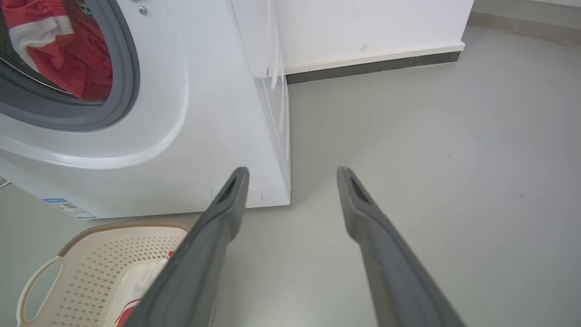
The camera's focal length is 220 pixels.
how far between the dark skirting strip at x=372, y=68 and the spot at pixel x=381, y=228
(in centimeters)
95.1
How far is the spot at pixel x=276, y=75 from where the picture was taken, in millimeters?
529
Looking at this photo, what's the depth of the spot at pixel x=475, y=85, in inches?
29.9
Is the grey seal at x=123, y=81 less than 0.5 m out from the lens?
Yes.
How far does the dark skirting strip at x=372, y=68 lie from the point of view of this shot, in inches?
35.1
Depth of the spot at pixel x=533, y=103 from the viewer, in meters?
0.665
